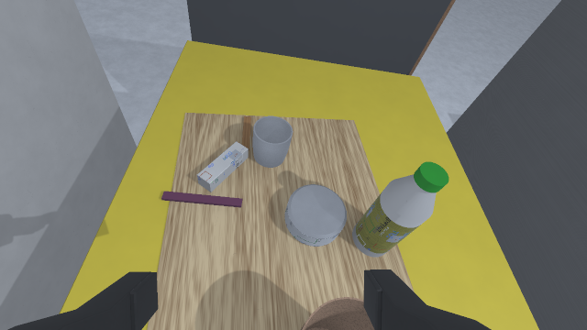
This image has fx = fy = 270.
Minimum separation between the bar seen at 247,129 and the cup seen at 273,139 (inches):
0.3 inches
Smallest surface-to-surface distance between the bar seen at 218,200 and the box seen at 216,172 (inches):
0.3 inches
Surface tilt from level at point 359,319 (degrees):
85°
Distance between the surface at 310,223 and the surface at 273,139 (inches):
6.8 inches
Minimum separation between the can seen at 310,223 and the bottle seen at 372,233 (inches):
0.8 inches
